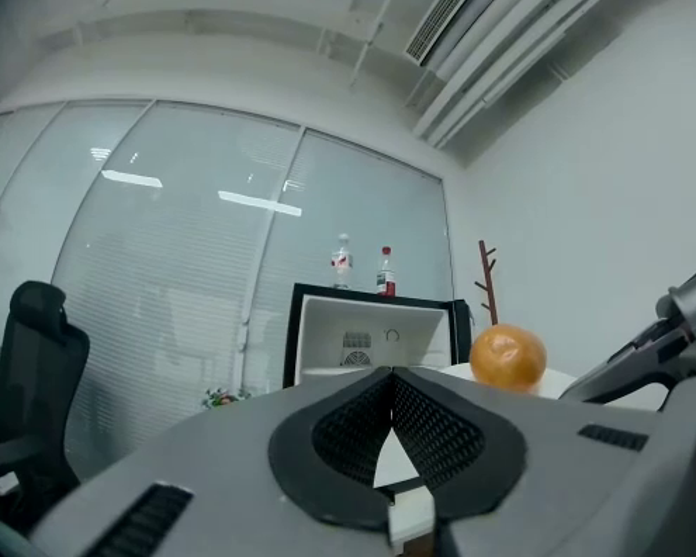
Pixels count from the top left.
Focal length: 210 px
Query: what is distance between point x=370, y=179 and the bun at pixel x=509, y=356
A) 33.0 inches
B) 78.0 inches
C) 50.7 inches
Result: C)
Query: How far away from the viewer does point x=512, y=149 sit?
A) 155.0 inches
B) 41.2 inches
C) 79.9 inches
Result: B)
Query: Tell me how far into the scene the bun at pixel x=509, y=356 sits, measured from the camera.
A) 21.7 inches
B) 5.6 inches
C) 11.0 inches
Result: B)
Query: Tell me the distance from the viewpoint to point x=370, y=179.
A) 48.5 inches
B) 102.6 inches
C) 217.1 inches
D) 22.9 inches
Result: A)
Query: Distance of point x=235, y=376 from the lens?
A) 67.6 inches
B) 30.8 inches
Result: B)
